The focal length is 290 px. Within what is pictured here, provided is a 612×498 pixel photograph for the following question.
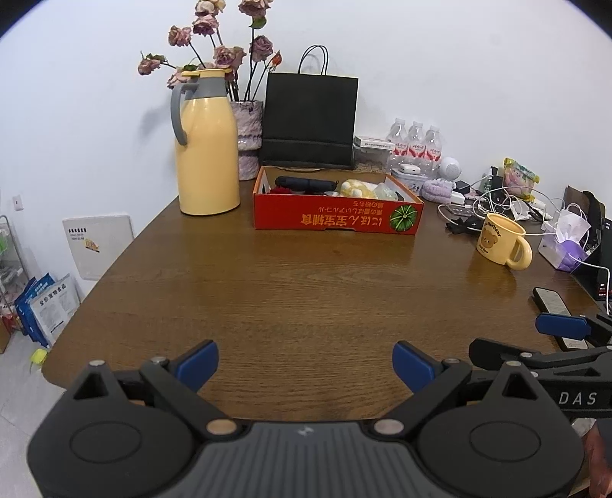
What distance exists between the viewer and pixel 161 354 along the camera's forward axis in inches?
10.34

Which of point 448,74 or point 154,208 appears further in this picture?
point 154,208

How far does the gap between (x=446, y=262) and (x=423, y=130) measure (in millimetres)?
553

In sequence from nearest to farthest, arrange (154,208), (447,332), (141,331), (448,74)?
(141,331)
(447,332)
(448,74)
(154,208)

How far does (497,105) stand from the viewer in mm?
689

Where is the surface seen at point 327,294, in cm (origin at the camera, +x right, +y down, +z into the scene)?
(2.6, 2.3, 36.9)

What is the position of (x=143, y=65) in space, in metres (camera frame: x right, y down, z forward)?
(-0.423, -0.542, 0.488)

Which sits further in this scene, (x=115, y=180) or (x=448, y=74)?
(x=115, y=180)

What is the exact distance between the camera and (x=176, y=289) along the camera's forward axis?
1.163 ft

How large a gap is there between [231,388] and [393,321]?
203 mm

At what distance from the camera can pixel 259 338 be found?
29.7 centimetres

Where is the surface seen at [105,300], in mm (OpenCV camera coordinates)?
(-279, 33, 320)

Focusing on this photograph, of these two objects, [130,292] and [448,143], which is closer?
[130,292]

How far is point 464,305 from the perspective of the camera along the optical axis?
1.189ft

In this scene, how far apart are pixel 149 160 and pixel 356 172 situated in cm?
69.5

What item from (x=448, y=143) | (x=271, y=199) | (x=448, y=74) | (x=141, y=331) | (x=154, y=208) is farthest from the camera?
(x=154, y=208)

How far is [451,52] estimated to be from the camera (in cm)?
60.5

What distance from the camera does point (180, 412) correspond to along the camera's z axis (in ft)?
0.206

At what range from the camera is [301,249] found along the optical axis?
458 mm

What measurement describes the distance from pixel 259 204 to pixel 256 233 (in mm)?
52

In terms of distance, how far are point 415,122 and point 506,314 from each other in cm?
67.2

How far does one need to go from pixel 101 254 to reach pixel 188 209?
805 millimetres

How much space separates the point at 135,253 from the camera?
1.384 ft
